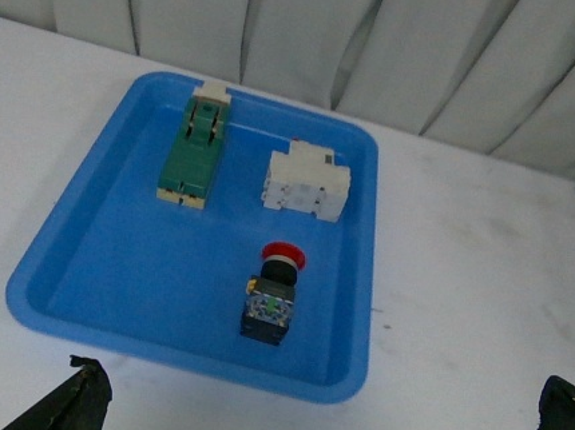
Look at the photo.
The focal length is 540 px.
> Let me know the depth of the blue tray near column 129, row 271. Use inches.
Its depth is about 16.7 in.
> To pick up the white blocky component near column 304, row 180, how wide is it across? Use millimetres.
Roughly 73 mm.
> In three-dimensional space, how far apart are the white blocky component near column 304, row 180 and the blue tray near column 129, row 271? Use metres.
My estimate is 0.171 m.
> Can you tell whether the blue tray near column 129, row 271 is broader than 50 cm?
no
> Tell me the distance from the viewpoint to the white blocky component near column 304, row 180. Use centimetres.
Around 47.5 cm.
